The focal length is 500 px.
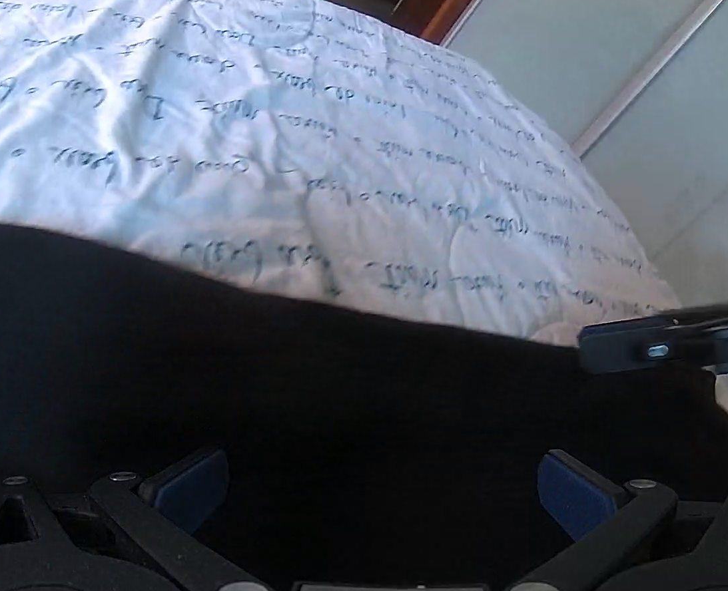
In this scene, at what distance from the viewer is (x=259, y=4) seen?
0.44m

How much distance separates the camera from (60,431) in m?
0.12

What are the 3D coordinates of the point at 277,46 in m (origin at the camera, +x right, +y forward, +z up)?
(-0.075, 0.385, 0.213)

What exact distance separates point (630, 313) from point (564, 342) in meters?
0.13

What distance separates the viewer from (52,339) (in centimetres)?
13.8

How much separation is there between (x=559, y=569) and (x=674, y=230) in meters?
0.90

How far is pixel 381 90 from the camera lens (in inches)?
16.54

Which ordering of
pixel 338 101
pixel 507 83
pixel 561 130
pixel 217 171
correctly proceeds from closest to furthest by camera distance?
1. pixel 217 171
2. pixel 338 101
3. pixel 561 130
4. pixel 507 83

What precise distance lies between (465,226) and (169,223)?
0.20 meters

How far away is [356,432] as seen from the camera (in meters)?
0.17

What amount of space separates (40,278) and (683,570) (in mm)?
189

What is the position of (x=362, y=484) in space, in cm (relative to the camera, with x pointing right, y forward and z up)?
(-0.1, 16.3, -6.5)

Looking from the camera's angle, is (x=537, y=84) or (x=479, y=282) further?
(x=537, y=84)

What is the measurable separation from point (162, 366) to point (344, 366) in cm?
6.9

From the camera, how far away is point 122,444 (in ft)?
0.43

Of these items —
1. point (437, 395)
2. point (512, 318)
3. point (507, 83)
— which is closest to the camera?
point (437, 395)

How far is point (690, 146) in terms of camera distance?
0.74m

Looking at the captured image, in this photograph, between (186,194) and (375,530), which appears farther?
(186,194)

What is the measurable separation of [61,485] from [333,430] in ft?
0.31

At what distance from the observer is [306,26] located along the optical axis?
0.45m

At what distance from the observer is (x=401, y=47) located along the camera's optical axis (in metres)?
0.55

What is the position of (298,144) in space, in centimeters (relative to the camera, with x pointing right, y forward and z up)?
(-4.1, 29.7, 9.3)
